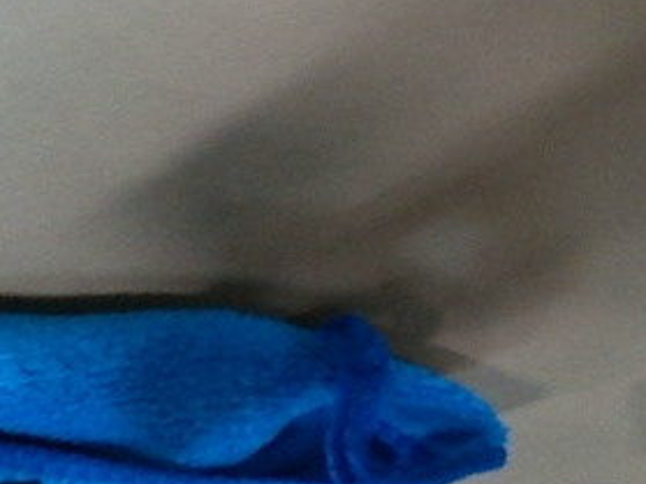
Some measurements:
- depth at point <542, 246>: 14.2 cm
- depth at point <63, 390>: 17.4 cm
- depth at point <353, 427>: 16.0 cm
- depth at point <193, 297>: 17.4 cm
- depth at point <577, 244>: 14.0 cm
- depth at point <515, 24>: 11.8 cm
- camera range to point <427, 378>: 16.0 cm
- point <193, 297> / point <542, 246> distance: 6.8 cm
